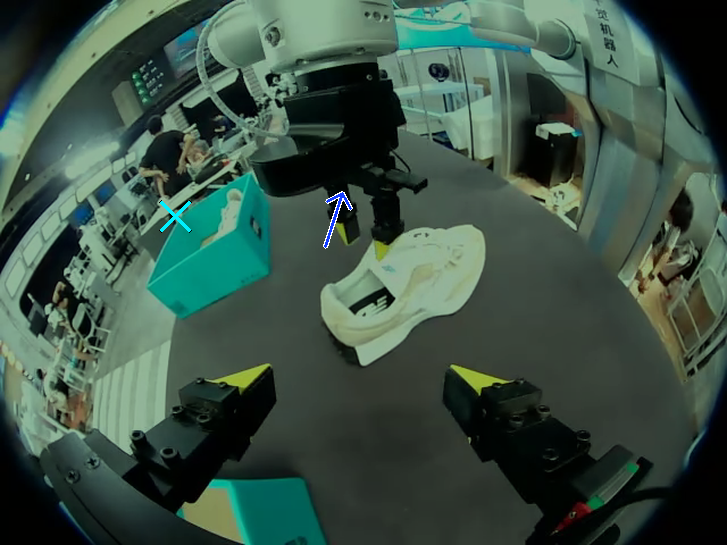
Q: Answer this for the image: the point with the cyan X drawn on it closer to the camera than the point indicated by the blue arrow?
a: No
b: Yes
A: a
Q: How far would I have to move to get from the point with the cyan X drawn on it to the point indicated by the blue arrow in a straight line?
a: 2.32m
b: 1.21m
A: a
